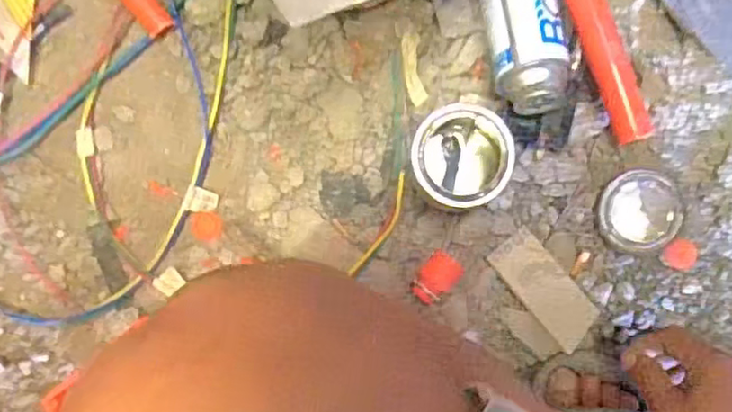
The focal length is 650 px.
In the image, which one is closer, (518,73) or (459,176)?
(518,73)

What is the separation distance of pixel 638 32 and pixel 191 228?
1.495 ft

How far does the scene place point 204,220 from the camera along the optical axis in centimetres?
65.4

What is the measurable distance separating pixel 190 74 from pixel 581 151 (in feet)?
1.26

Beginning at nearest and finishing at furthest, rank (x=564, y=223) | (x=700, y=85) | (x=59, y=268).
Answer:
(x=700, y=85)
(x=564, y=223)
(x=59, y=268)

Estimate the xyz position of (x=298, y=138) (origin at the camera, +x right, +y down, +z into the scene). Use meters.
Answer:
(-0.062, -0.064, 0.656)

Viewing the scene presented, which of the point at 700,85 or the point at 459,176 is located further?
the point at 459,176

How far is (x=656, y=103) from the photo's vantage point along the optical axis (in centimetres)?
55.9

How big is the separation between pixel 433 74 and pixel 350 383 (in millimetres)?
453

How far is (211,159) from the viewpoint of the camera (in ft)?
2.16

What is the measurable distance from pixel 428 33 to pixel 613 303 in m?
0.32

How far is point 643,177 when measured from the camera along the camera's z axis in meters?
0.57

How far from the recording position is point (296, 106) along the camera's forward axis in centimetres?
65.9

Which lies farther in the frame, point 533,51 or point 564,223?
point 564,223

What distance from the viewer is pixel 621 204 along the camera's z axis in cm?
58.1

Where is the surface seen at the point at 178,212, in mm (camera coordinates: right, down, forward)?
(-175, 9, 654)

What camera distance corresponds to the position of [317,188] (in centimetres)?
64.2

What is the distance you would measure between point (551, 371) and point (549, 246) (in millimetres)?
119

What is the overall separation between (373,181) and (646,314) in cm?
28.9

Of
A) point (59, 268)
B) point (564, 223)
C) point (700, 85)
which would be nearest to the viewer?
point (700, 85)

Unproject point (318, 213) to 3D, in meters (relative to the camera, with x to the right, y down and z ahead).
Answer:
(-0.042, 0.009, 0.632)

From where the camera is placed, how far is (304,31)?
65.5 cm

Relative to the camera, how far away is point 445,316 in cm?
62.1
